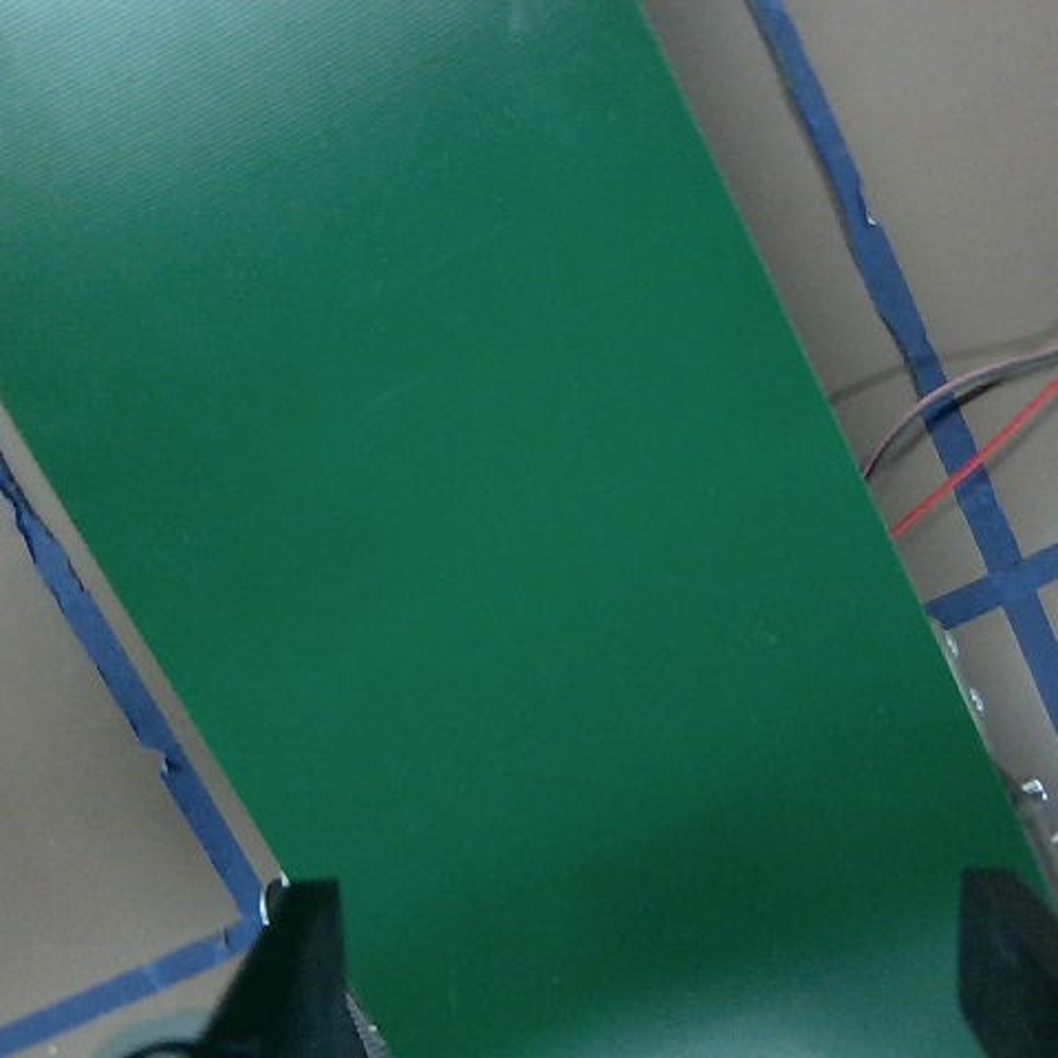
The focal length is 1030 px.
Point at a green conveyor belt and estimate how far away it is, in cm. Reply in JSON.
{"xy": [371, 309], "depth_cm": 20.4}
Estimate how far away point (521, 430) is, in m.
0.208
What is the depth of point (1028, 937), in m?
0.123
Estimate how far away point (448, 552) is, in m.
0.212
